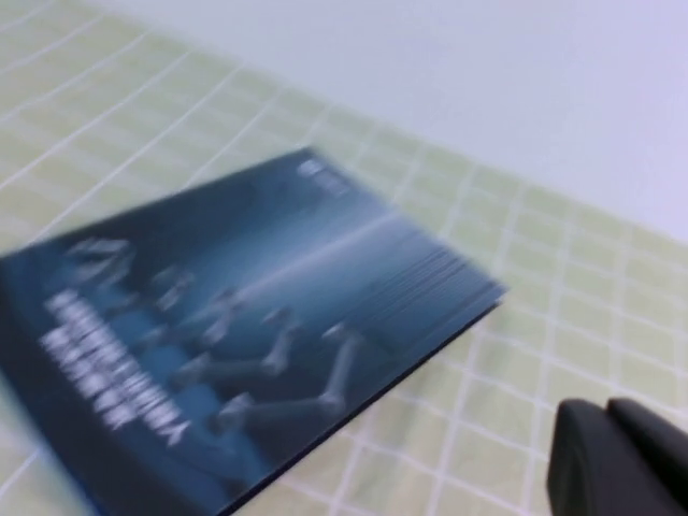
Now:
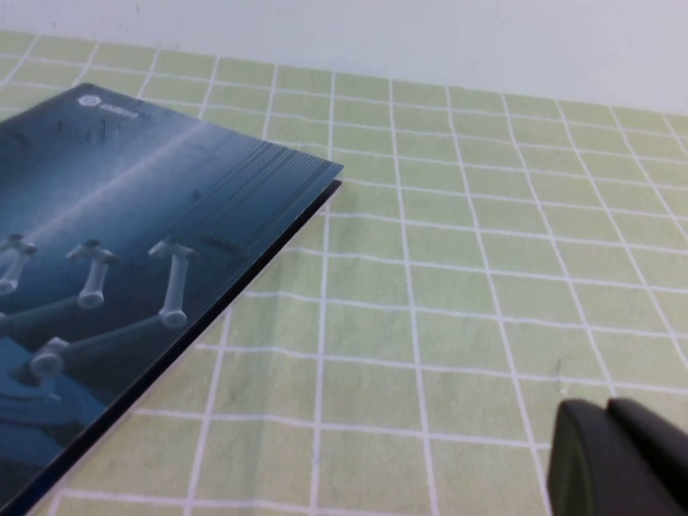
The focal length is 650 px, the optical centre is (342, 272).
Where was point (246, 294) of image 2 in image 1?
[392, 394]
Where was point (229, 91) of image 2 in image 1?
[425, 179]
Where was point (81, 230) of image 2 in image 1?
[278, 297]
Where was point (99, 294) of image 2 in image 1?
[279, 363]
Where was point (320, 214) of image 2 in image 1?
[473, 329]
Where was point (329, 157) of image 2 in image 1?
[497, 271]
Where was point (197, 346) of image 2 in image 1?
[342, 433]
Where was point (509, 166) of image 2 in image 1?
[666, 325]
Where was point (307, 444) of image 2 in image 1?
out of view
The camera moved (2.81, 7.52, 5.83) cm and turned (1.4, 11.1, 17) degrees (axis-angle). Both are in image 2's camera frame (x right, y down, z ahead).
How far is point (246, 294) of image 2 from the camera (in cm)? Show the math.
In image 1: (392, 394)
Lens distortion: small
Corrected for the turn = (392, 394) rotated by (-1.4, -11.1, -17) degrees = (304, 409)
Shift in y = 409 − 294 = 115 px
Pixels from centre = 409 − 272 = 137 px
Depth = (focal length × move down − pixels from centre × move ahead) ÷ shift = (650 × 7.52 − 137 × 5.83) ÷ 115 = (4888 − 798.71) ÷ 115 = 4089.29 ÷ 115 = 35.6 cm
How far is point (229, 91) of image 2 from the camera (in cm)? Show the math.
In image 1: (425, 179)
Lens distortion: small
Corrected for the turn = (425, 179) rotated by (-1.4, -11.1, -17) degrees = (272, 194)
Shift in y = 194 − 91 = 103 px
Pixels from centre = 194 − 272 = -78 px
Depth = (focal length × move down − pixels from centre × move ahead) ÷ shift = (650 × 7.52 − (-78) × 5.83) ÷ 103 = (4888 − (-454.74)) ÷ 103 = 5342.74 ÷ 103 = 51.9 cm
